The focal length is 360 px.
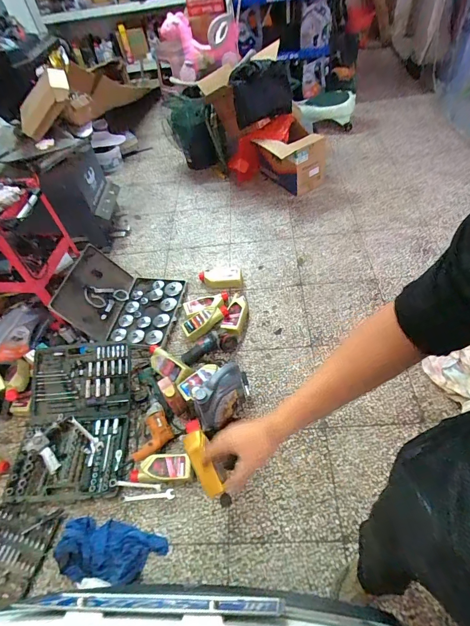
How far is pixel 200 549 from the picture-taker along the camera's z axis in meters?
1.235

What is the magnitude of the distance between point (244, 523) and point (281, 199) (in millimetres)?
1942

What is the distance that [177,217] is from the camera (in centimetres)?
243.3

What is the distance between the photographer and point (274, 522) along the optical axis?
4.130ft

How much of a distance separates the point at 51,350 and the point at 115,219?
1.086 meters

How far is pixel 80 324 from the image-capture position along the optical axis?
1788 mm

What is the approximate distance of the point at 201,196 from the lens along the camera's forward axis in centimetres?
259.0

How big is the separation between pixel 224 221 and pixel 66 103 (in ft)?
3.476

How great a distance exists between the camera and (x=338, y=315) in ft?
5.853

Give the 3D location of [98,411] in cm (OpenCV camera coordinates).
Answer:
(-59.5, 43.0, 154.8)

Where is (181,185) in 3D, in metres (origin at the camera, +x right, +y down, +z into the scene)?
(-0.412, -0.976, 2.729)

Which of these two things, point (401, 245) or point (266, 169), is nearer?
point (401, 245)

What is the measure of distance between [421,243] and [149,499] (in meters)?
1.885

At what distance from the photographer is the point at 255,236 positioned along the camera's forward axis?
2.216 metres

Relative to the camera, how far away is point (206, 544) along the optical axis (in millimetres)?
1243

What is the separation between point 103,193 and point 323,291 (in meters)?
1.467

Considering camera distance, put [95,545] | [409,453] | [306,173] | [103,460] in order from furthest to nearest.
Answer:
[306,173] → [103,460] → [95,545] → [409,453]

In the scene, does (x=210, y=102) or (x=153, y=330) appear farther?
(x=210, y=102)

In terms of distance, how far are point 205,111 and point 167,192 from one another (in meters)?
0.613

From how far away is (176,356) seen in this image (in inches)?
68.52

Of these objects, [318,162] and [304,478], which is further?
[318,162]

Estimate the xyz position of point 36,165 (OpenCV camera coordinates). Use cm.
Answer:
(-105.5, -78.1, 188.9)

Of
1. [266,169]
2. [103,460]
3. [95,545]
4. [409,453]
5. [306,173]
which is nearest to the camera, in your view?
[409,453]
